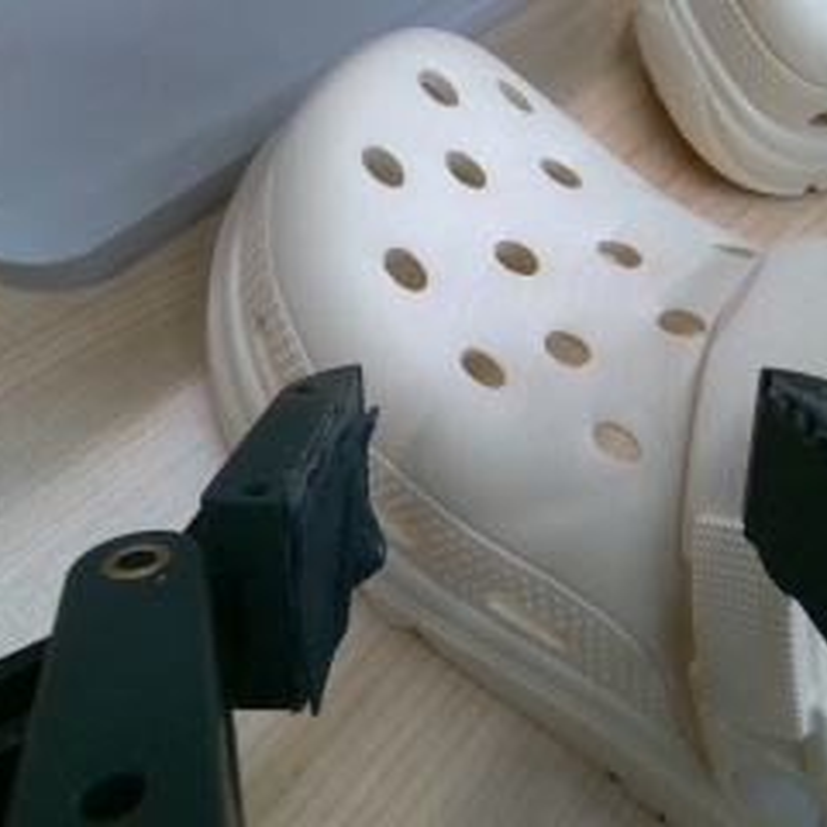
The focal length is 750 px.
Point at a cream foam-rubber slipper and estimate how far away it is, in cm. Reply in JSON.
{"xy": [453, 253], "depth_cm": 14.6}
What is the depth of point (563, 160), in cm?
16.1
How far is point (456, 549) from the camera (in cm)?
14.5
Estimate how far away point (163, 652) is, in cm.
5.8
